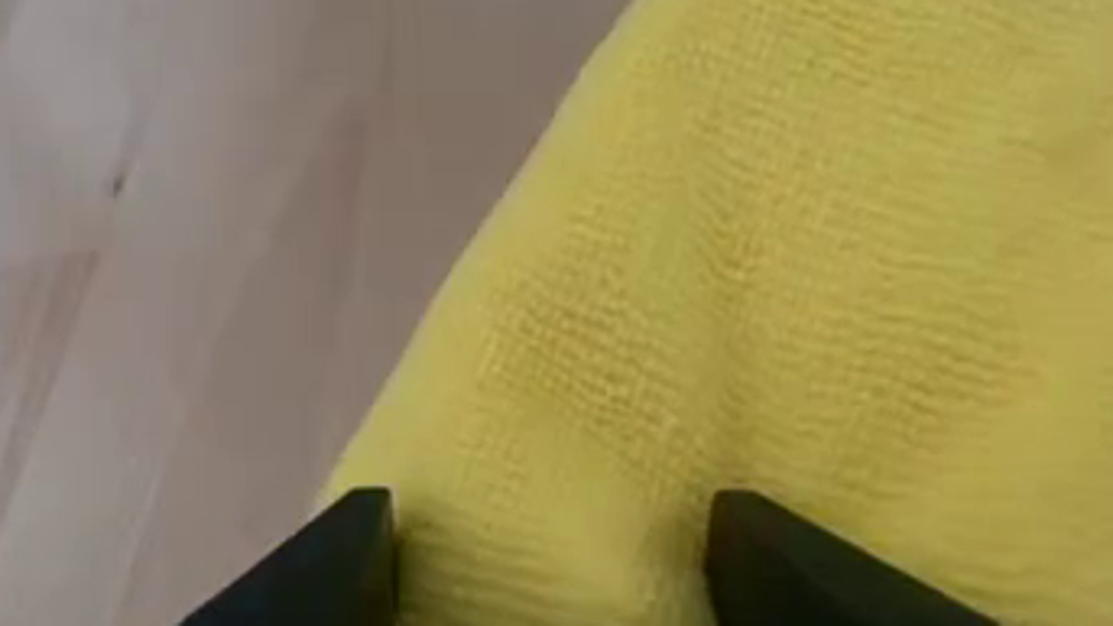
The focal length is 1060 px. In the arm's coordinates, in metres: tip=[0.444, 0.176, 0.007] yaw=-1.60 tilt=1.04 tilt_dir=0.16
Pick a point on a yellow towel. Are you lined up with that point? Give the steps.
Yellow towel: at (997, 270)
Going straight down, the gripper lands at: (577, 549)
Gap right in the picture ≈ 0.050 m
Gap up in the picture ≈ 0.032 m
Picture right, in the arm's axes = (cos(yaw), sin(yaw)) = (cos(-1.60), sin(-1.60)) = (-0.029, -1.000)
Picture up, in the arm's axes = (-sin(yaw), cos(yaw)) = (1.000, -0.029)
Move = gap right × picture right + gap up × picture up = 0.050 × (-0.029, -1.000) + 0.032 × (1.000, -0.029) = (0.031, -0.051) m
Target = tip + move = (0.444, 0.176) + (0.031, -0.051) = (0.475, 0.125) m
Distance to move = √(0.031² + (-0.051)²) = 0.060 m
Lined up (within 0.02 m)? 0.060 ≥ 0.02, so no
